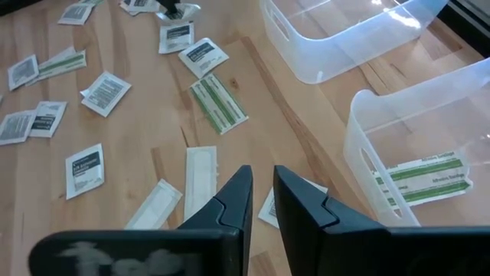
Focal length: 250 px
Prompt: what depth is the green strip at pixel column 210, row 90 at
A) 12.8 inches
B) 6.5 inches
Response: A)

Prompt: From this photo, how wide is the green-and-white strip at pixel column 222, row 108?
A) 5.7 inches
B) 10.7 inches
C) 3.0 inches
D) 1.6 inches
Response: D)

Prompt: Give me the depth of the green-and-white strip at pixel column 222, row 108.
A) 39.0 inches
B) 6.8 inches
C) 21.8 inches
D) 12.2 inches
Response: D)

